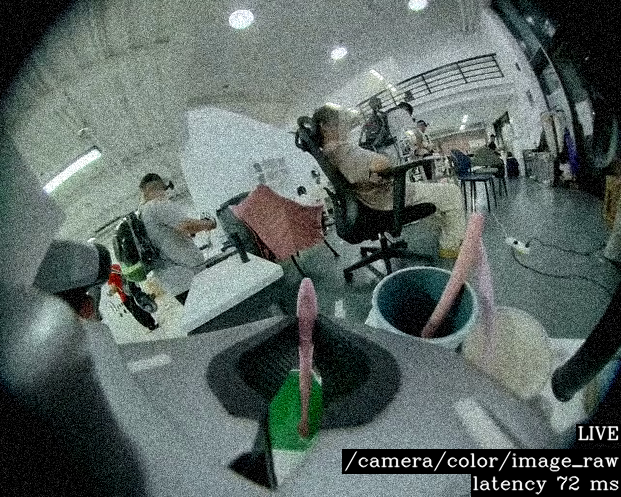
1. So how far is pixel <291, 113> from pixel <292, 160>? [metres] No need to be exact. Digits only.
4.8
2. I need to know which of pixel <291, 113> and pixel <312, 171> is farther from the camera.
pixel <291, 113>
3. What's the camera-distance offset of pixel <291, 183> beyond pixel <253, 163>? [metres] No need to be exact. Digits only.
0.6
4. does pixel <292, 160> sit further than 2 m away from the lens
yes
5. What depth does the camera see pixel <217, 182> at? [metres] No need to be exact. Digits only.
2.5
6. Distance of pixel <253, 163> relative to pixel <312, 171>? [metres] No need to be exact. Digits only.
1.9
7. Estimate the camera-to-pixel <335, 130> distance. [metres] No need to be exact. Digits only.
0.8
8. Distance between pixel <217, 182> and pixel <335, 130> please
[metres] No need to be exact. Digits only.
2.7
